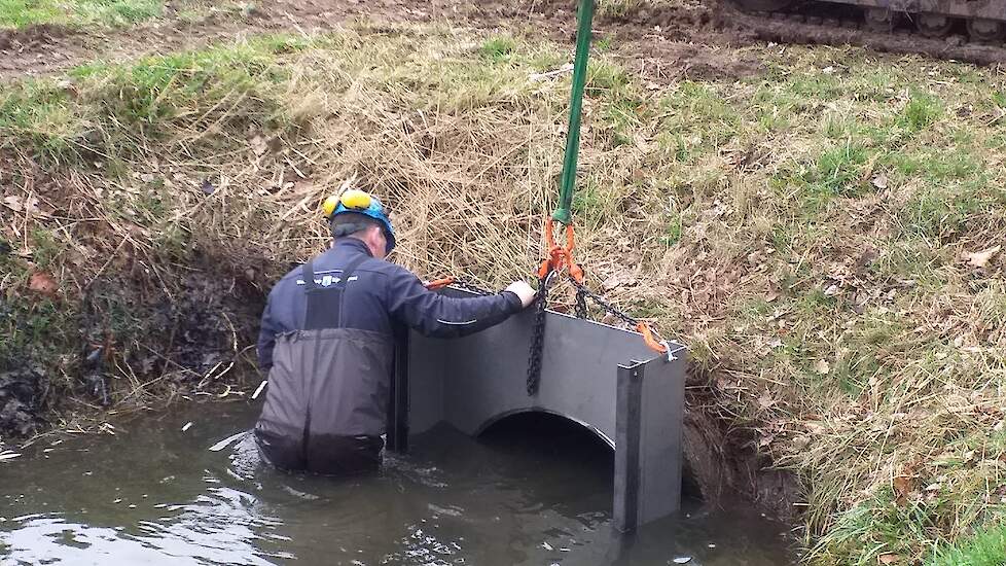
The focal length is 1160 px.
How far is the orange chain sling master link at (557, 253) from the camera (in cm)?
599.2
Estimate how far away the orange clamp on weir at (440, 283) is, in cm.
655.5
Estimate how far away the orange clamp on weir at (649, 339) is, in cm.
553.9
